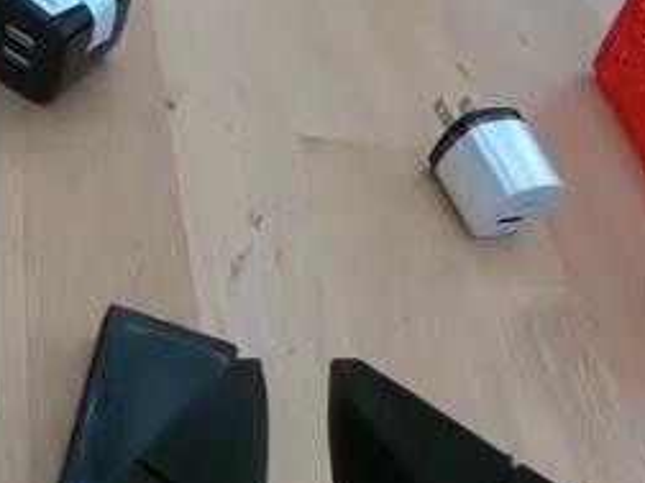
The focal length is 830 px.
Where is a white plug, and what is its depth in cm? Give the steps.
Pixel: (495, 169)
Opposite edges: (458, 110), (527, 224)
Span in the image = sqrt((527 - 458)^2 + (224 - 110)^2) = 133 px
Real span: about 4.5 cm
Distance from the camera = focal length * real span / span in the image = 830 * 4.5 / 133 = 28.1 cm
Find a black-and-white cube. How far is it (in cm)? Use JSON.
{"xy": [49, 16], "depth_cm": 23.4}
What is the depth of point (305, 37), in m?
0.321
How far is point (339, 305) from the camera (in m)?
0.248
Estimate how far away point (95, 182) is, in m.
0.245
